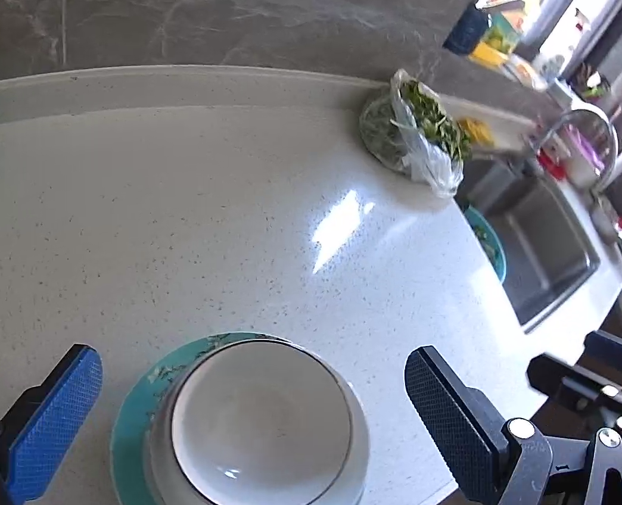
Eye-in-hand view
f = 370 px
teal floral plate pixel ... (133, 464)
the spot at (366, 259) → the spot at (454, 294) length ... 15.4 cm
the spot at (152, 189) depth (from camera) ... 39.7 cm
